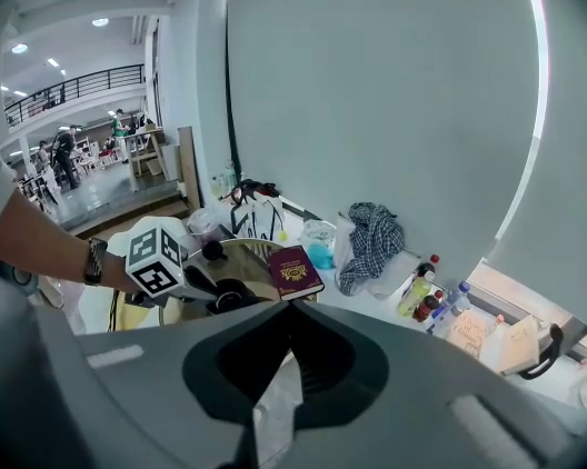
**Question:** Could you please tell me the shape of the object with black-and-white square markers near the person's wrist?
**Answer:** It is shaped like a cube with cut-off corners.

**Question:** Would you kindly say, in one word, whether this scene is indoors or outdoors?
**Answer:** Indoors

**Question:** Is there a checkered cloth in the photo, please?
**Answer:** Yes, there is a crumpled checkered cloth near the wall.

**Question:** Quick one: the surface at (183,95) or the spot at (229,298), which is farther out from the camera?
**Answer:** The surface at (183,95), I'd say.

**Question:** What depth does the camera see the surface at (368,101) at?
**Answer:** It's roughly 0.475 m from the lens.

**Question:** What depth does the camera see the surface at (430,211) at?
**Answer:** 0.485 m, roughly.

